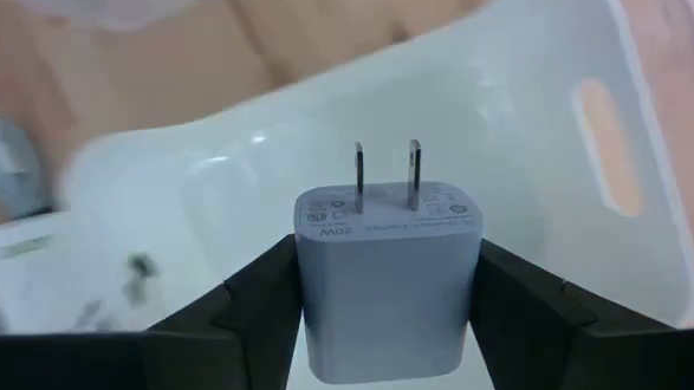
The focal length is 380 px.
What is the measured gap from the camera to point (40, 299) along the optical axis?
0.177 metres

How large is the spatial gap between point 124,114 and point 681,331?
0.756ft

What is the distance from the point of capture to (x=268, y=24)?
20.4cm

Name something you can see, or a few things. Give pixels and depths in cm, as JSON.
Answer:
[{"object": "white plug-in charger", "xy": [388, 279], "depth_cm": 8.2}, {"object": "white tray", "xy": [591, 50], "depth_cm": 21.0}]

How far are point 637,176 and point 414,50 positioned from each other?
0.488ft

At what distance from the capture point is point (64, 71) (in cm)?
20.0

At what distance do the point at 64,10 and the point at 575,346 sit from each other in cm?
25.6

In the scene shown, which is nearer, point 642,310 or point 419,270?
point 419,270

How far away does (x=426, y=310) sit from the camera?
0.284ft

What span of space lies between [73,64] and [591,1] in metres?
0.281

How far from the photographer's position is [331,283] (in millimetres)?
81

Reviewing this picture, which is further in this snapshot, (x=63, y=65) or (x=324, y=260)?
(x=63, y=65)

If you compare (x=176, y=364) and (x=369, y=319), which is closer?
(x=176, y=364)

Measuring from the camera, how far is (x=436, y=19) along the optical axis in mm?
207

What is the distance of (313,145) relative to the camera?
20.5 centimetres

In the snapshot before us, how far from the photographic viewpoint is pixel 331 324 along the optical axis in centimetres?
8.6

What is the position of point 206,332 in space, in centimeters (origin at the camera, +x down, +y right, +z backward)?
(2.0, -2.1, -5.7)

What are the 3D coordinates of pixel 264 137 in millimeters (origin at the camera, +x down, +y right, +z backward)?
(-30, -44, -204)
